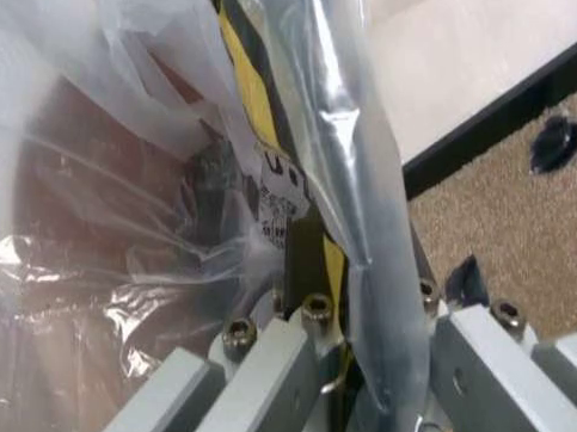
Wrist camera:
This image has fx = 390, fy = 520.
[INFO] the spot at pixel (x=415, y=66) z-depth: 43 cm
[INFO] the spot at pixel (x=483, y=176) depth estimate: 49 cm
[INFO] depth reading for the spot at pixel (x=516, y=75): 43 cm
[INFO] estimated 3D distance, the spot at pixel (x=461, y=12) to the spot at pixel (x=516, y=75): 10 cm
[INFO] 3D distance between the spot at pixel (x=472, y=79) and the spot at pixel (x=428, y=82): 5 cm
[INFO] Euclidean distance the spot at pixel (x=415, y=66) to the spot at pixel (x=467, y=63): 6 cm
[INFO] the spot at pixel (x=461, y=12) depth estimate: 39 cm
[INFO] camera-to-spot at pixel (x=467, y=63) distance: 43 cm
